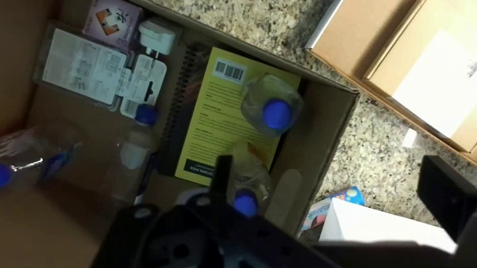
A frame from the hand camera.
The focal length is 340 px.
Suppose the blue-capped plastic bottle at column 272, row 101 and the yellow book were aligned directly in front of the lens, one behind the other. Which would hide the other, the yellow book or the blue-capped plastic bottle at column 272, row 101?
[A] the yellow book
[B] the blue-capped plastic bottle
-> B
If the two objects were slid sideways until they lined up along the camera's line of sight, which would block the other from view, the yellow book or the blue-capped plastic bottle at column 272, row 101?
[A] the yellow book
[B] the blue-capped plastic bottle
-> B
